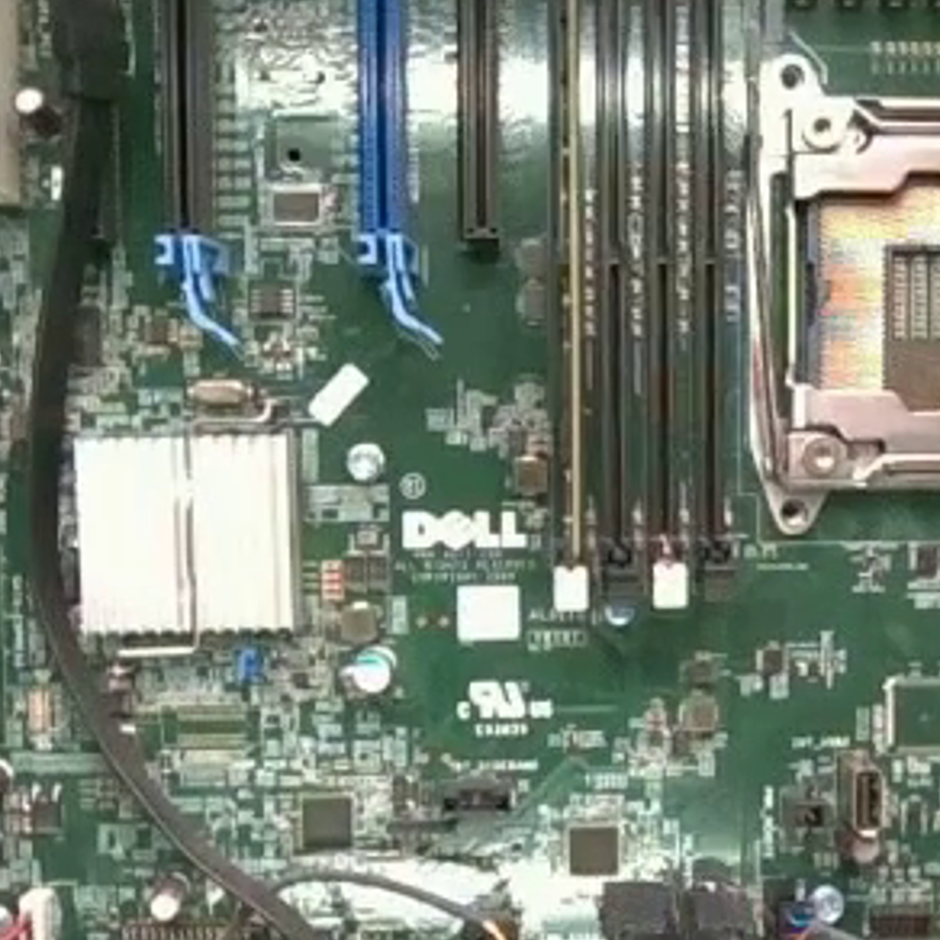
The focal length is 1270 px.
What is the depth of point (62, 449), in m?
0.269
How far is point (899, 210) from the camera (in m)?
0.274
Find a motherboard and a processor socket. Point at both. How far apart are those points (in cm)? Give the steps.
Motherboard: at (703, 272), depth: about 27.2 cm
Processor socket: at (915, 239), depth: about 27.5 cm
Gap across the image: about 4.7 cm
Depth gap = 27.5 - 27.2 = 0.3 cm
Straight-line distance = sqrt(gap across the image^2 + depth gap^2) = sqrt(4.7^2 + 0.3^2) = 4.7 cm
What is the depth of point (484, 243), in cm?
27.0
